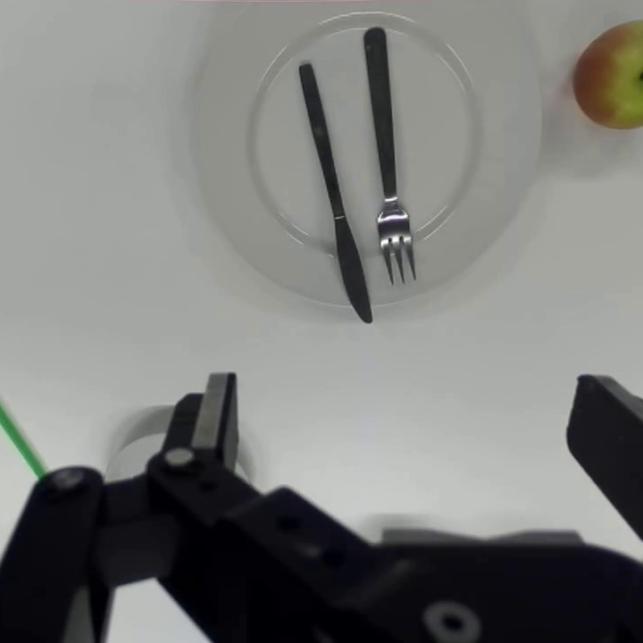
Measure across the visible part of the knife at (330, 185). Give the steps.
Actual size: about 20.1 cm
Edges: (301, 65), (364, 321)
Size in pixels = sqrt((364 - 301)^2 + (321 - 65)^2) = 264 px
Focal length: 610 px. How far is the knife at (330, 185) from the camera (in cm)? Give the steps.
Depth = focal length * actual size / size in pixels = 610 * 20.1 / 264 = 46.4 cm
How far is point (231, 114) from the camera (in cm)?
45.9
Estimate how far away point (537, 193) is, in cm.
48.3
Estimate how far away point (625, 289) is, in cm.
50.7
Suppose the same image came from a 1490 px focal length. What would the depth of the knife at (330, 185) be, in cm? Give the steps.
Depth = focal length * actual size / size in pixels = 1490 * 20.1 / 264 = 113.4 cm
